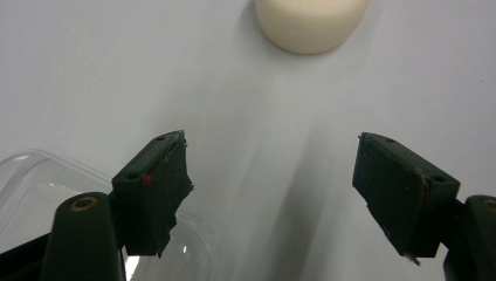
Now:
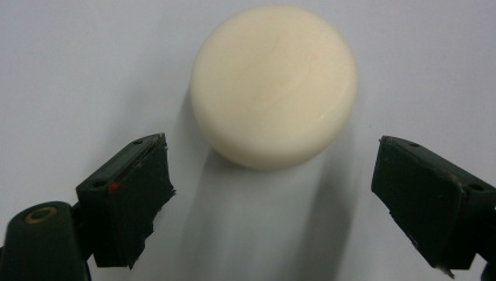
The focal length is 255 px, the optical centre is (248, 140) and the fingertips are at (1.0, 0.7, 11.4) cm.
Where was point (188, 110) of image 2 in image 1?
[250, 9]
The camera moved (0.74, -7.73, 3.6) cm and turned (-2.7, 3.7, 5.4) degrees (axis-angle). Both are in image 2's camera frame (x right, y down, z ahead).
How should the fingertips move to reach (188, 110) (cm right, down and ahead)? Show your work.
Match in image 1: (250, 9)
Lens distortion: small
With the camera's turn undone = (250, 9) rotated by (2.7, -3.7, -5.4) degrees = (220, -6)
Disparity in y = -6 − 110 = -116 px
Pixels from centre = -6 − 140 = -146 px
Depth = (focal length × move down − pixels from centre × move ahead) ÷ disparity = (255 × (-7.73) − (-146) × 3.6) ÷ (-116) = (-1971.15 − (-525.6)) ÷ (-116) = -1445.55 ÷ (-116) = 12.5 cm
Right of the camera = (x − centre x) × depth ÷ focal length = (188 − 248) × 12.5 ÷ 255 = -2.9 cm
Down from the camera = (y − centre y) × depth ÷ focal length = (110 − 140) × 12.5 ÷ 255 = -1.5 cm
Offset = (right, down, depth) − fingertips = (-2.9, -1.5, 12.5) − (1.0, 0.7, 11.4) = (-3.9, -2.2, 1.1) cm
Would the fingertips close on that exact spot? no
